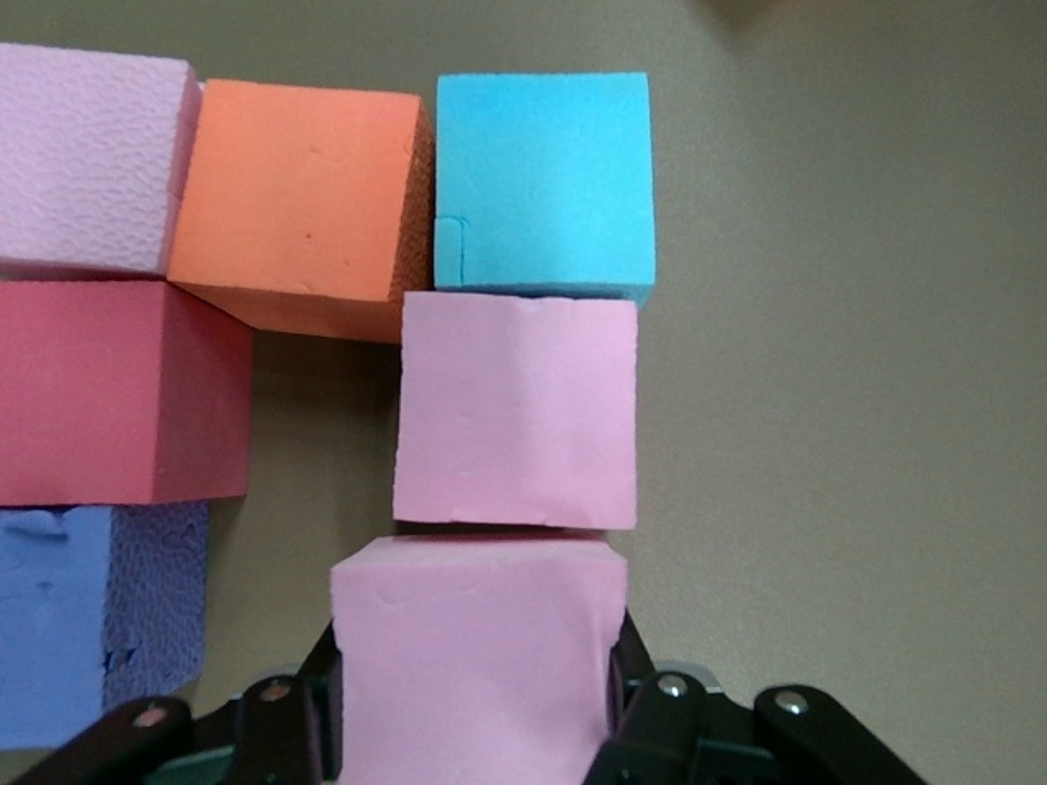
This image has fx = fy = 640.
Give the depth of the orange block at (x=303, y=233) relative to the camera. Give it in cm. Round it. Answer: About 17 centimeters.
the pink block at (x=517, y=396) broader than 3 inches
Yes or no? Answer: No.
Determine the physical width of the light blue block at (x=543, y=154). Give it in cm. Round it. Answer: About 6 centimeters.
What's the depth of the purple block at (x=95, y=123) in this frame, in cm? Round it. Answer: About 17 centimeters.
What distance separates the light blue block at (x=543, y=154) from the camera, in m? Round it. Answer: About 0.17 meters.
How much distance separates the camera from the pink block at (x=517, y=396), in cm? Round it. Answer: About 16 centimeters.
